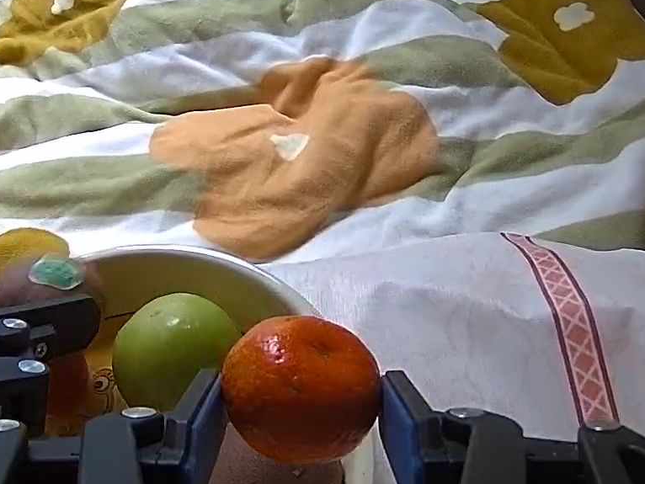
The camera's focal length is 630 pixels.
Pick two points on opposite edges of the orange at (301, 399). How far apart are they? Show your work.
Actual size ≈ 3.3 cm
Edge pixels: (301, 316), (301, 465)
Size in the image = 465 - 316 = 149 px
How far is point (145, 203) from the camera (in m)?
0.582
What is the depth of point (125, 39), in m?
0.726
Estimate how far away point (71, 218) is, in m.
0.593
